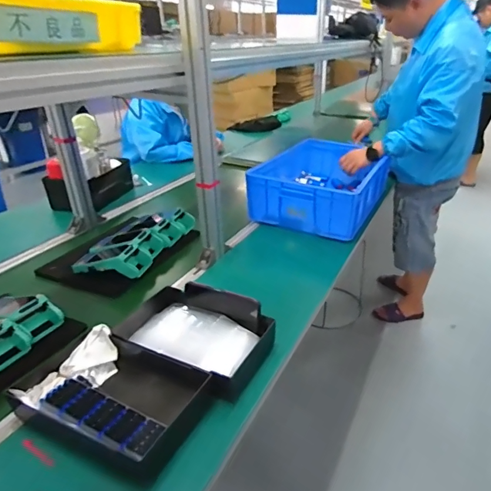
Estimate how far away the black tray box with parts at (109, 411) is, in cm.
61.7
